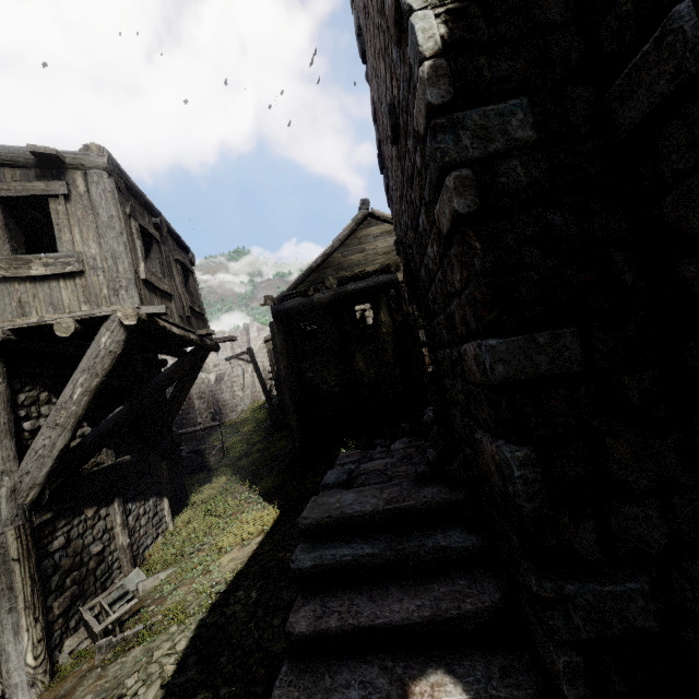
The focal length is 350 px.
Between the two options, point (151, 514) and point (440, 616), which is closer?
point (440, 616)

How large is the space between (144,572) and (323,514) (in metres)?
5.74

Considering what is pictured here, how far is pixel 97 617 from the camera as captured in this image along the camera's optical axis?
606 cm

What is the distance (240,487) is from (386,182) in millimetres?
10259

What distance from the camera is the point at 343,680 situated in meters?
3.18

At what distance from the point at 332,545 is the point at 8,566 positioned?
468cm

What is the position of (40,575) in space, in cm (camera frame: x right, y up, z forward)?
(-474, -347, 537)

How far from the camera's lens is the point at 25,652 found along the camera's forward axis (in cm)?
487

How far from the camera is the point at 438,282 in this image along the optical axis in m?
3.99

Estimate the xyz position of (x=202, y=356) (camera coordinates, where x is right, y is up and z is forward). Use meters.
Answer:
(-4.17, -0.20, 9.91)

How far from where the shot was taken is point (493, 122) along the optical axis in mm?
2518

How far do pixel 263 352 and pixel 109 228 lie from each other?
31.0m

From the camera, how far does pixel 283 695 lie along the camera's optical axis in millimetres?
3154

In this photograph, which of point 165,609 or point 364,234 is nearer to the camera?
point 165,609

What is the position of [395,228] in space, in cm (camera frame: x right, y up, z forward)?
(108, 281, 812)

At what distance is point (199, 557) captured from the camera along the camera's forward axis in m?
7.38

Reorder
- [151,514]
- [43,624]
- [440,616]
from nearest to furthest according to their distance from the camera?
[440,616] < [43,624] < [151,514]

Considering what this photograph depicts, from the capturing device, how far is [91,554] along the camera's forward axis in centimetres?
657

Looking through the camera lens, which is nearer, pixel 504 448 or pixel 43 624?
pixel 504 448

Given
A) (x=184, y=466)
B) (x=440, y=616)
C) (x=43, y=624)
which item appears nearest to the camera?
(x=440, y=616)

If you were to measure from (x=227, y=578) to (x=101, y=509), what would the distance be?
3226mm

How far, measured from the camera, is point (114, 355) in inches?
221

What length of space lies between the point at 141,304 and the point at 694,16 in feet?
22.8
